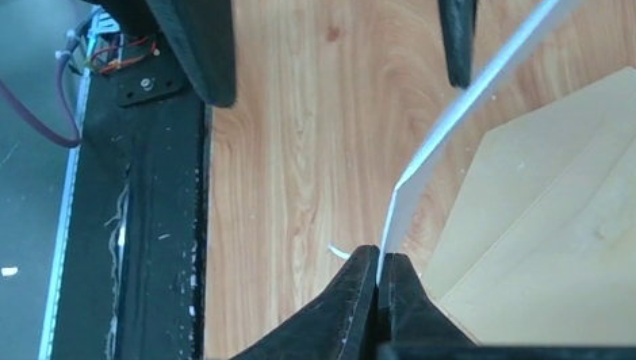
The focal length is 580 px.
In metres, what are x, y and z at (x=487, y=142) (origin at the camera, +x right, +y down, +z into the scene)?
(0.123, -0.027, 0.409)

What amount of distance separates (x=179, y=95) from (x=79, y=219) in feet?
0.445

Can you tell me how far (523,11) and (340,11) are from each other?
6.41 inches

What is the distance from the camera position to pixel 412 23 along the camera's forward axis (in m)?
0.490

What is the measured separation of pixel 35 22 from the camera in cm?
68.1

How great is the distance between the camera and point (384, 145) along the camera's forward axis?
1.457 ft

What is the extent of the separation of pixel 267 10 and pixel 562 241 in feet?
1.155

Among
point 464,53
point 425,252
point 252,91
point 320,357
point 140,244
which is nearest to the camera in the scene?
point 320,357

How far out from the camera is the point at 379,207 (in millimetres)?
421

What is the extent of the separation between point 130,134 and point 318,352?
0.493 metres

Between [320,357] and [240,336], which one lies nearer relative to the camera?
[320,357]

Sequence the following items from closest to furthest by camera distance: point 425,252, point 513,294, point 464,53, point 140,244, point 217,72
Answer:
point 464,53
point 217,72
point 513,294
point 425,252
point 140,244

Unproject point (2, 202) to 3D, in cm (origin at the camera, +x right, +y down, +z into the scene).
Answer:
(-27.9, 2.1, 56.5)

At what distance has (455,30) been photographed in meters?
0.133

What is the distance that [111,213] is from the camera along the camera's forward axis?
1.666 ft

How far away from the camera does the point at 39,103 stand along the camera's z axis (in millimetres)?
610

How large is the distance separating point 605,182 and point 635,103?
6.5 cm

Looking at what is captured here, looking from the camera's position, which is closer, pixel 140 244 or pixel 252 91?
pixel 140 244

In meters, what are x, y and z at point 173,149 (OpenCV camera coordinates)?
(-0.120, -0.026, 0.519)

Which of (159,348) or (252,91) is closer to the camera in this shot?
(159,348)

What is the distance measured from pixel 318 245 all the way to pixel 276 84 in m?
0.161

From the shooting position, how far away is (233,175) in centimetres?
48.5

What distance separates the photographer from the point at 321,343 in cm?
8.7
